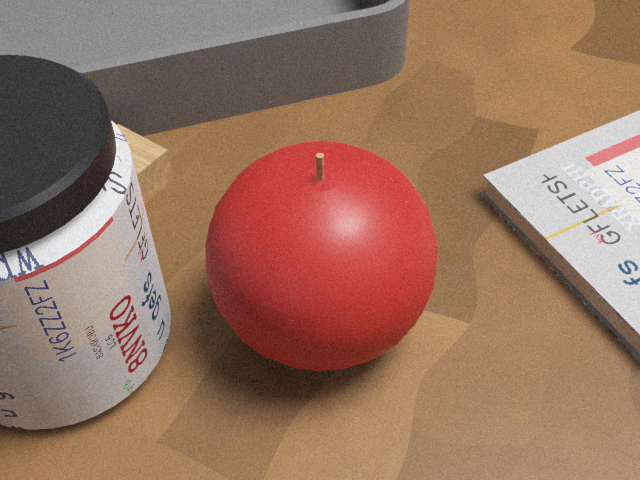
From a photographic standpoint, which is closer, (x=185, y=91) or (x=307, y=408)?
(x=307, y=408)

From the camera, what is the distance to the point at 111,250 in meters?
0.24

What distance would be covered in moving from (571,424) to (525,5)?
0.880 feet

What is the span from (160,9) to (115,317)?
254mm

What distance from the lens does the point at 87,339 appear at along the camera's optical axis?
0.25 metres

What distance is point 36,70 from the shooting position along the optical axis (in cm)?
24.7

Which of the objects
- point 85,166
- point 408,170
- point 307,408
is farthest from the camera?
point 408,170

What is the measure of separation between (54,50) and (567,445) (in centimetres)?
32.5

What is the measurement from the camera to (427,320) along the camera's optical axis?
312mm

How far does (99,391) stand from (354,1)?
0.28 m

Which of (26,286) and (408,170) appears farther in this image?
(408,170)

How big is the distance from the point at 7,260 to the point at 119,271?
0.04m

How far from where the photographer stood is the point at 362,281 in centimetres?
24.7

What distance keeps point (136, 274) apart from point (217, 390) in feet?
0.20

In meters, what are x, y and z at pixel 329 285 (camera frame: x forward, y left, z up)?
(0.245, -0.003, -0.014)

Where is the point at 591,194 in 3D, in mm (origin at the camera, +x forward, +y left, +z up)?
(340, -116, 19)

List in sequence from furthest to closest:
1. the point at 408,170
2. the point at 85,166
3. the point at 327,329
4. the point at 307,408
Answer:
1. the point at 408,170
2. the point at 307,408
3. the point at 327,329
4. the point at 85,166

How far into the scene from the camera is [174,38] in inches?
17.11

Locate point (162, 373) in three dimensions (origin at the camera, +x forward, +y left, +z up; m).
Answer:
(0.297, 0.059, -0.050)

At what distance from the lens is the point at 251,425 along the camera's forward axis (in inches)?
11.12

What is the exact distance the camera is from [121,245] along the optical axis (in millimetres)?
243

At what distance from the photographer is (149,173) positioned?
1.145 feet
